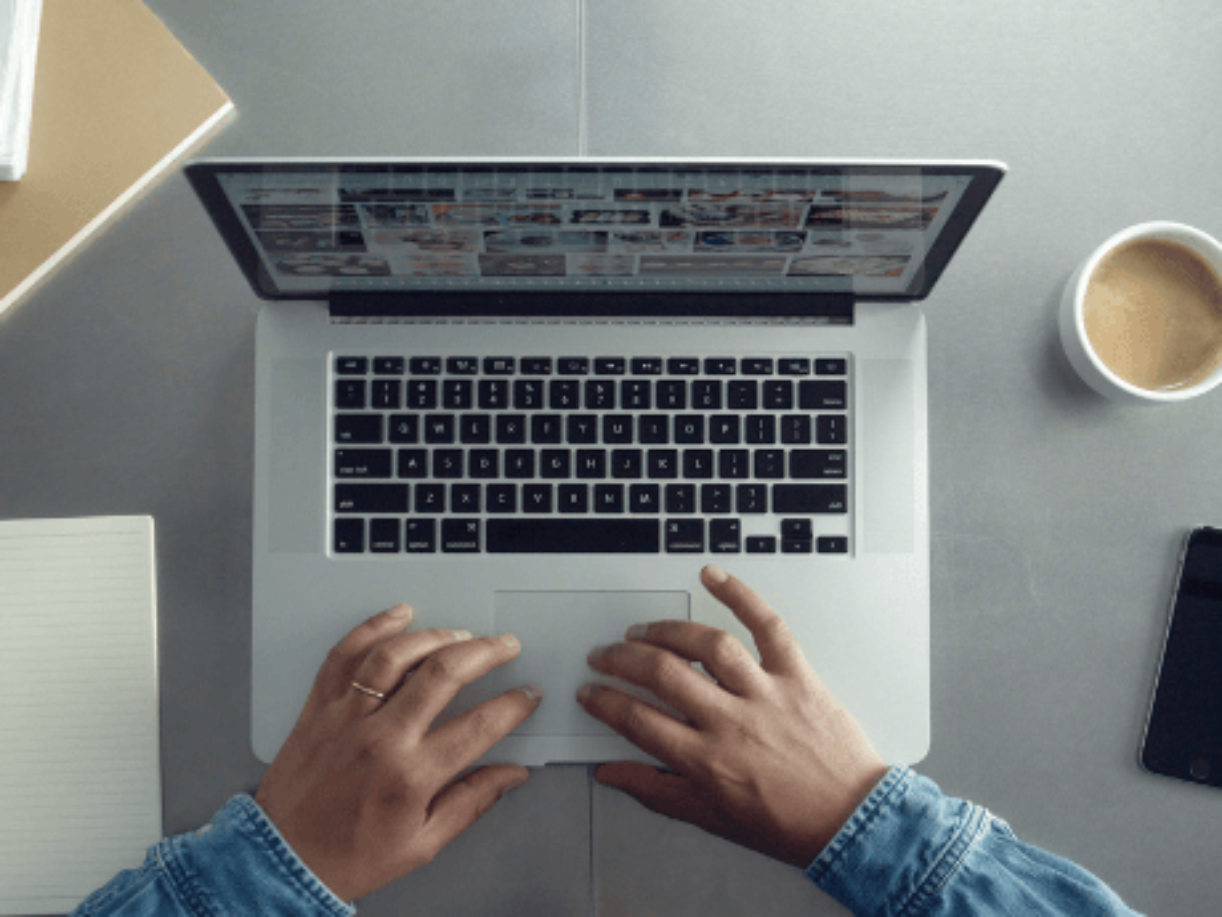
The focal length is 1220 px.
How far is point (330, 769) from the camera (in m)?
0.598
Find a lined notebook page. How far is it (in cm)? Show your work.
Pixel: (22, 716)
Edge pixels: (1, 913), (43, 524)
Size in the image = √((43 - 1)² + (913 - 524)²) = 391 px
True size ≈ 21.0 cm
Depth = focal length · true size / size in the image = 1220 · 21.0 / 391 = 65.5 cm
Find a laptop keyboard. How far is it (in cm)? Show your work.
Pixel: (591, 455)
Edge pixels: (336, 455), (851, 455)
Size in the image = 851 - 336 = 515 px
True size ≈ 26.6 cm
Depth = focal length · true size / size in the image = 1220 · 26.6 / 515 = 63.0 cm
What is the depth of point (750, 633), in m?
0.625
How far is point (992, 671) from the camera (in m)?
0.673
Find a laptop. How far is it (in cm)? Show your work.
Pixel: (593, 415)
Edge pixels: (259, 392), (920, 431)
Size in the image = √((920 - 259)² + (431 - 392)²) = 662 px
True size ≈ 34.1 cm
Depth = focal length · true size / size in the image = 1220 · 34.1 / 662 = 62.8 cm
